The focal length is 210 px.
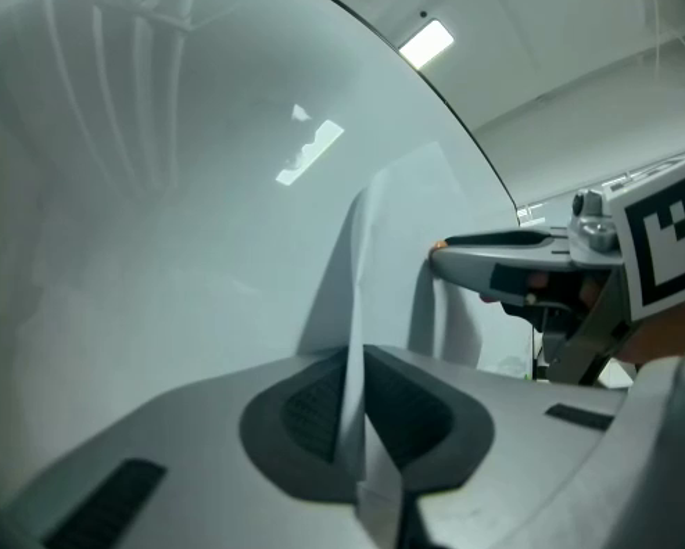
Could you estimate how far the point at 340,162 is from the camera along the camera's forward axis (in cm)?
12.5

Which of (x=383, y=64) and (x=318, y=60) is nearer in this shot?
(x=318, y=60)

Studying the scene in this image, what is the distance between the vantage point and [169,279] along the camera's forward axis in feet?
0.229

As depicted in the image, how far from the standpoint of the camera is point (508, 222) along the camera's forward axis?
0.444 metres

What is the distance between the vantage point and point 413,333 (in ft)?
0.513

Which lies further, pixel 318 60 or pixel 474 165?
pixel 474 165

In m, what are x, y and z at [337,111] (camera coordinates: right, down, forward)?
(-0.006, -0.121, 0.128)

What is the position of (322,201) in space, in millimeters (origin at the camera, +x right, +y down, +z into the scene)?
(-12, -42, 115)

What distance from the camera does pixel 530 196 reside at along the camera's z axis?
1532mm

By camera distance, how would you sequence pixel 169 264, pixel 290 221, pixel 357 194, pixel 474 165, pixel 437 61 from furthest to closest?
pixel 437 61, pixel 474 165, pixel 357 194, pixel 290 221, pixel 169 264

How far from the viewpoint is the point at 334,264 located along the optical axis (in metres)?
0.128

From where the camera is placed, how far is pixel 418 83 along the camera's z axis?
24.0cm

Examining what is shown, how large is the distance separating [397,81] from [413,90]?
4.2cm

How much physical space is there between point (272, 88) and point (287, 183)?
0.230 feet

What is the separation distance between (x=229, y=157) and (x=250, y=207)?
0.027 metres

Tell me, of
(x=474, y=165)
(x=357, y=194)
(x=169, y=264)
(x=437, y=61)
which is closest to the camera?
(x=169, y=264)

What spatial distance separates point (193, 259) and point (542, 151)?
2.756 metres

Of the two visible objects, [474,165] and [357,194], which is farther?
[474,165]

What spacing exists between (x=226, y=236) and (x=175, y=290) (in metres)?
0.030

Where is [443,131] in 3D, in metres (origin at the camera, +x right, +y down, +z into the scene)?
(0.155, -0.221, 0.256)

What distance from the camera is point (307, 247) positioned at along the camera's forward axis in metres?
0.107

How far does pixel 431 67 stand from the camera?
4.056 feet

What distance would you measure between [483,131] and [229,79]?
2939 millimetres
